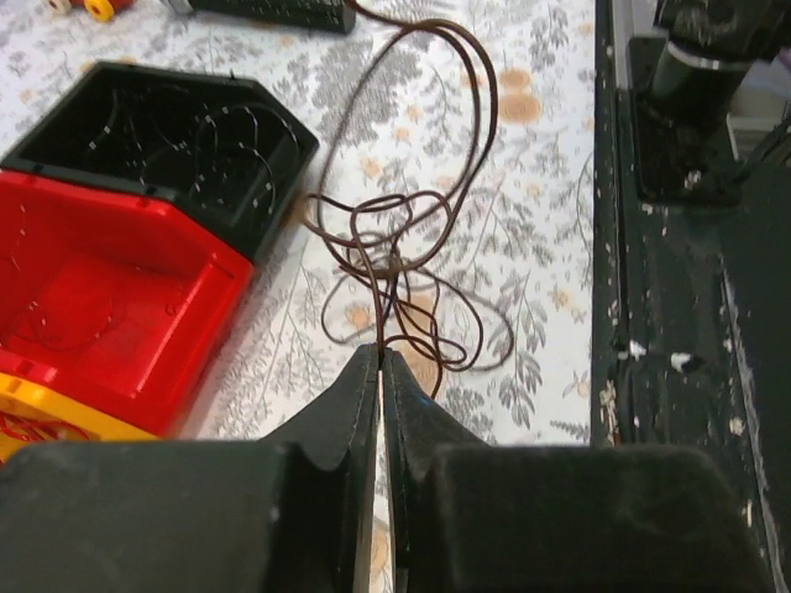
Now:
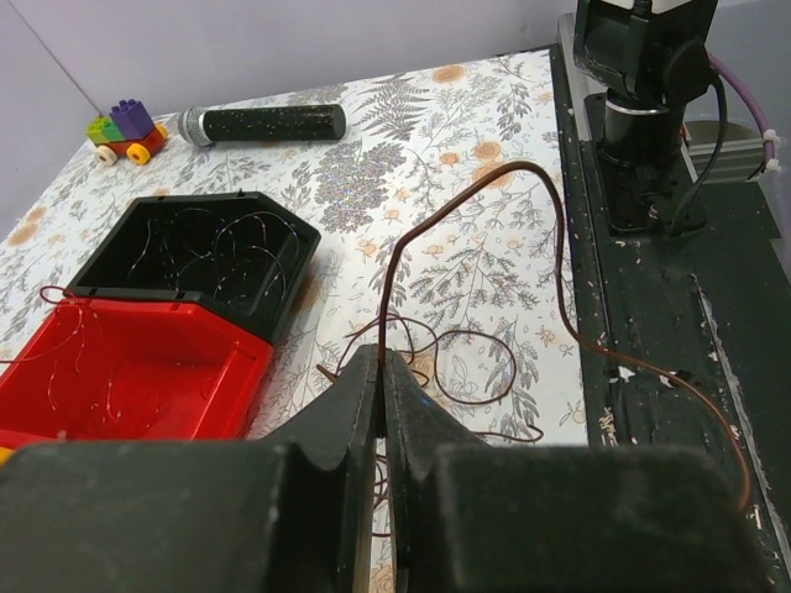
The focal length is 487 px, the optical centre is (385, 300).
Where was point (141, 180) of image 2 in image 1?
[101, 42]
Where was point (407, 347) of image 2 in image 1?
[403, 285]
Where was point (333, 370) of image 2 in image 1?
[319, 301]
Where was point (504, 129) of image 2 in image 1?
[536, 58]
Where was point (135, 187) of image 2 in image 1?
[93, 48]
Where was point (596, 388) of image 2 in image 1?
[600, 359]
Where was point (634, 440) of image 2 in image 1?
[636, 420]
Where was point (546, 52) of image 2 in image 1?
out of view
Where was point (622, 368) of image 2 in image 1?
[633, 344]
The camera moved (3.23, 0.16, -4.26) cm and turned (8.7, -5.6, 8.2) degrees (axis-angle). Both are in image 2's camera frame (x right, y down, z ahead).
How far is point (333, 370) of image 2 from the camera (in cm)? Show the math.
Same point in image 1: (319, 301)
Lens distortion: small
With the camera's turn undone = (319, 301) rotated by (-8.7, 5.6, -8.2) degrees = (373, 381)
Shift in x = 373 - 333 = 40 px
Pixels from centre = 373 - 385 = -12 px
Depth = (focal length * move right - pixels from centre * move ahead) / shift = (487 * 3.23 - (-12) * (-4.26)) / 40 = (1573.01 - 51.12) / 40 = 1521.89 / 40 = 38.0 cm
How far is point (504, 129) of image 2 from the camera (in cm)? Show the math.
Same point in image 1: (536, 58)
Lens distortion: small
With the camera's turn undone = (536, 58) rotated by (-8.7, 5.6, -8.2) degrees = (548, 117)
Shift in x = 548 - 504 = 44 px
Pixels from centre = 548 - 385 = 163 px
Depth = (focal length * move right - pixels from centre * move ahead) / shift = (487 * 3.23 - 163 * (-4.26)) / 44 = (1573.01 - (-694.38)) / 44 = 2267.39 / 44 = 51.5 cm
